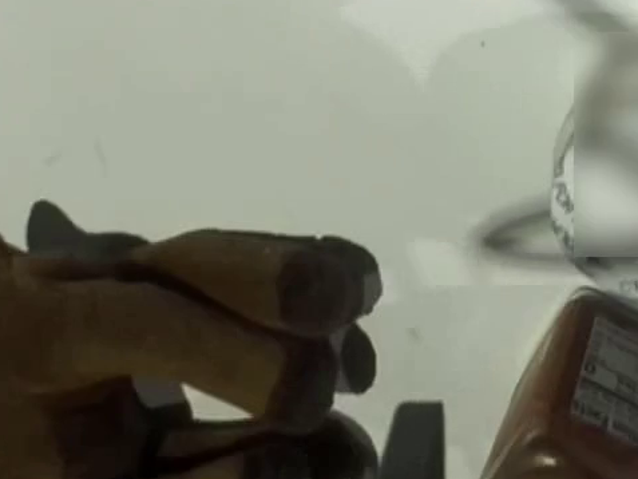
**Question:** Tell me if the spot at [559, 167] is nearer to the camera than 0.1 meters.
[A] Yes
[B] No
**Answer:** [B]

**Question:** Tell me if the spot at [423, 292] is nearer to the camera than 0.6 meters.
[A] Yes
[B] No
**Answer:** [A]

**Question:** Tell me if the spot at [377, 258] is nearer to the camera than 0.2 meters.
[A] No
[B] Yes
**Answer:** [A]

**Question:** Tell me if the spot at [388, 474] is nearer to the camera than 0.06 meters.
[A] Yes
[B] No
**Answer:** [B]

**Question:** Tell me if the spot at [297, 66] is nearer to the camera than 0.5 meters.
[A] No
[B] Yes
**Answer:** [B]

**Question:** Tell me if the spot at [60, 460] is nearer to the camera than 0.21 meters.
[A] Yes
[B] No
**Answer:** [B]

